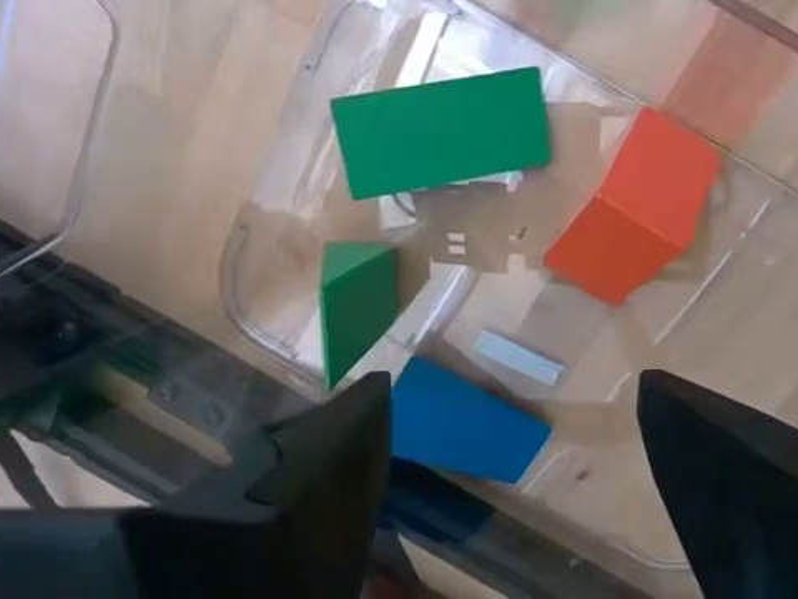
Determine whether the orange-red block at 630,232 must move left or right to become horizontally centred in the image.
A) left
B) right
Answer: A
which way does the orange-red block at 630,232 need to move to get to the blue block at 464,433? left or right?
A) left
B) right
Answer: A
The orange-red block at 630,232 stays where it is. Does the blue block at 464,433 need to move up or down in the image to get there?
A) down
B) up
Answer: B
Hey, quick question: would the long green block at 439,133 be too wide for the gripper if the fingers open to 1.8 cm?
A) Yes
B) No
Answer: A
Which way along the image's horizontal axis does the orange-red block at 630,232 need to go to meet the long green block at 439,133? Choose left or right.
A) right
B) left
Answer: B
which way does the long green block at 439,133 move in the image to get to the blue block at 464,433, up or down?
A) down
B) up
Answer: A
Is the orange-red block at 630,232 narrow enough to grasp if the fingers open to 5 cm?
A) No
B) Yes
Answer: B
